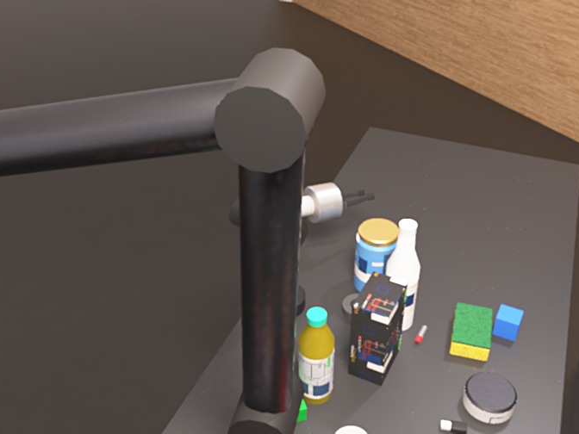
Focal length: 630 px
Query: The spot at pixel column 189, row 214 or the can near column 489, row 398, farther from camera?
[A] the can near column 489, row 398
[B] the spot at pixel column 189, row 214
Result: B
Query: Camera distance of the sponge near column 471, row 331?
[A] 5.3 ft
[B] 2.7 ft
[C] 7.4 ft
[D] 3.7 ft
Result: D
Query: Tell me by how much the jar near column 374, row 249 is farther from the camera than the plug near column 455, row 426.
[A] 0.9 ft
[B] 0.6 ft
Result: B
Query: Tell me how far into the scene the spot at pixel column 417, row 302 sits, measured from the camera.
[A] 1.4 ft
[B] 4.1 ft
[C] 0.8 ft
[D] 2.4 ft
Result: B
